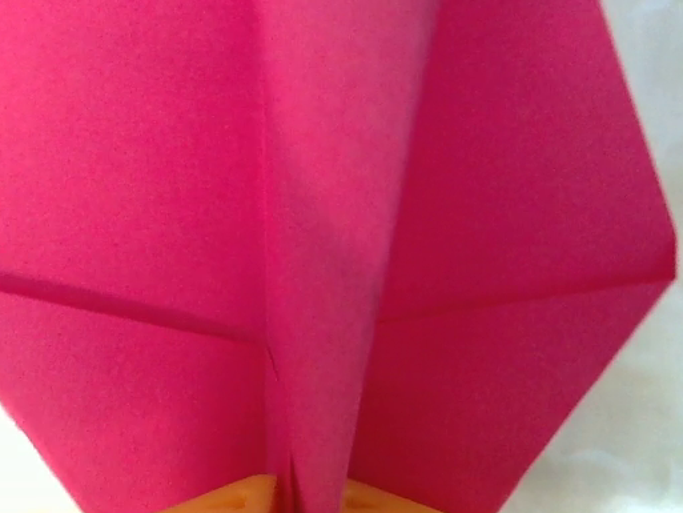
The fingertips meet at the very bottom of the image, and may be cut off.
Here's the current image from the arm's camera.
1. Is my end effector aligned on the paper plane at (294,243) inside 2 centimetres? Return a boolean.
False
